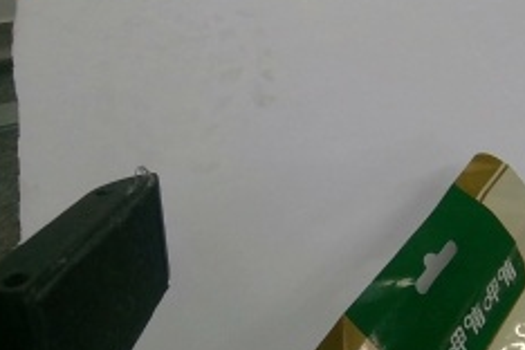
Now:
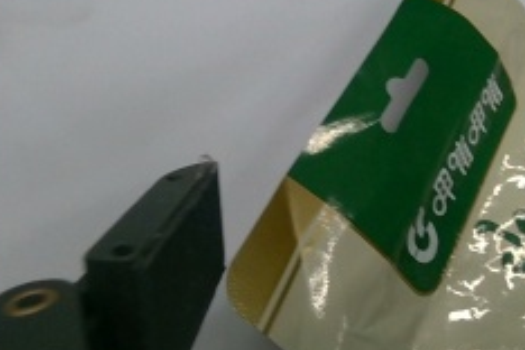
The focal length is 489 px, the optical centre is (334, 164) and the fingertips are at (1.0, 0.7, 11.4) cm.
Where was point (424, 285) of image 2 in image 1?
out of view
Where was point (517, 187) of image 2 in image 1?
out of view
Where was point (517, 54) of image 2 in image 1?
out of view
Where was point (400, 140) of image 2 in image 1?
[428, 300]
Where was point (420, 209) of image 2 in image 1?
out of view
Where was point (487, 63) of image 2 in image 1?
[505, 248]
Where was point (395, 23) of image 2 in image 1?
[437, 212]
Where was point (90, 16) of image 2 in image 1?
[218, 169]
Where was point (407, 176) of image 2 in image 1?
[430, 328]
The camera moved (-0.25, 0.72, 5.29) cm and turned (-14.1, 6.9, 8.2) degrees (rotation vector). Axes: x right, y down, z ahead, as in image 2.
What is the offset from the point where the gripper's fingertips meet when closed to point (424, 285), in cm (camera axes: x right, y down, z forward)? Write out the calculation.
Same point in image 1: out of view, so can't triangulate
Depth ≈ 11.9 cm
Right of the camera = (x − centre x) × depth ÷ focal length = (424 − 334) × 11.9 ÷ 489 = 2.2 cm
Down from the camera = (y − centre y) × depth ÷ focal length = (285 − 164) × 11.9 ÷ 489 = 2.9 cm
From the fingertips = (right, down, depth) − fingertips = (2.2, 2.9, 11.9) − (1.0, 0.7, 11.4) = (1.2, 2.2, 0.5) cm
If I closed now, would that point be between the fingertips? no
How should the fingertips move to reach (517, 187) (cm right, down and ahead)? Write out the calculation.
Same point in image 1: out of view, so can't triangulate
Depth ≈ 14.2 cm
Right of the camera = (x − centre x) × depth ÷ focal length = (517 − 334) × 14.2 ÷ 489 = 5.3 cm
Down from the camera = (y − centre y) × depth ÷ focal length = (187 − 164) × 14.2 ÷ 489 = 0.7 cm
From the fingertips = (right, down, depth) − fingertips = (5.3, 0.7, 14.2) − (1.0, 0.7, 11.4) = (4.3, 0.0, 2.8) cm
If I closed now, would that point be between the fingertips? no
